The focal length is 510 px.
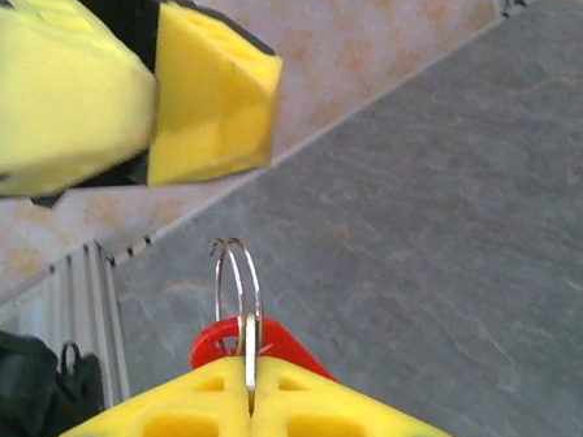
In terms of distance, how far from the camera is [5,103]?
0.311 ft

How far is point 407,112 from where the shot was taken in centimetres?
64.9

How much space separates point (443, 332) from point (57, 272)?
1.771ft

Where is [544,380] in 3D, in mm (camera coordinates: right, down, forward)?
(180, 115, 381)

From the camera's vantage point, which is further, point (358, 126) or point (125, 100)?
point (358, 126)

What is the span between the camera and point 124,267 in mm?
665

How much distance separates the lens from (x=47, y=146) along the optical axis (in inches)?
3.83

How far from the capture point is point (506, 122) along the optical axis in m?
0.568

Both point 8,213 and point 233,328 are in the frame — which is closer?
point 233,328

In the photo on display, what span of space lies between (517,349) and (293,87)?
466 millimetres

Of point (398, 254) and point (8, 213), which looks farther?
point (8, 213)

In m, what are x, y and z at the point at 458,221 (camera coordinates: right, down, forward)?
(0.161, 0.003, 0.505)

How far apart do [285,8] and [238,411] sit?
66.1 cm

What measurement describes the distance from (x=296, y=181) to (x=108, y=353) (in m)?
0.301

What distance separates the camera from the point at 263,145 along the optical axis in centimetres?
12.2

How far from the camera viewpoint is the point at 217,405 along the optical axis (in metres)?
0.074

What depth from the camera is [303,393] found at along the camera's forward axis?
78 mm

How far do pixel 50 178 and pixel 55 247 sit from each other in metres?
0.678

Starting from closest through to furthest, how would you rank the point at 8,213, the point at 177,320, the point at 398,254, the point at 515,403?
the point at 515,403, the point at 398,254, the point at 177,320, the point at 8,213

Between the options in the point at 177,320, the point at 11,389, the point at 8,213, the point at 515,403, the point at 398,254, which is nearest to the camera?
the point at 515,403

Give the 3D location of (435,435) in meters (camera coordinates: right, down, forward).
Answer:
(0.019, 0.028, 0.069)

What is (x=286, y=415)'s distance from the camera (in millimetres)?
72

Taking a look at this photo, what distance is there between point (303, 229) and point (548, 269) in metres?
0.247
